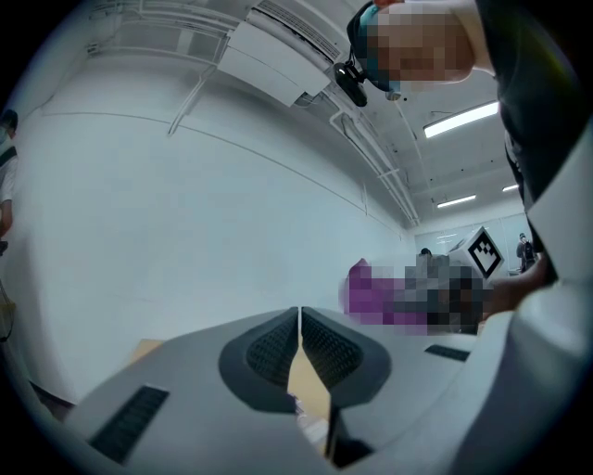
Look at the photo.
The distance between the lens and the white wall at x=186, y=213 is 27.4 in.
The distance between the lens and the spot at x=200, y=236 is 28.8 in.
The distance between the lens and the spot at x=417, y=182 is 118.2 in.
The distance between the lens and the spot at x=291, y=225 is 45.2 in.
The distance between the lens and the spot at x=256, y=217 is 38.2 in.
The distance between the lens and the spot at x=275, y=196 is 43.3 in.
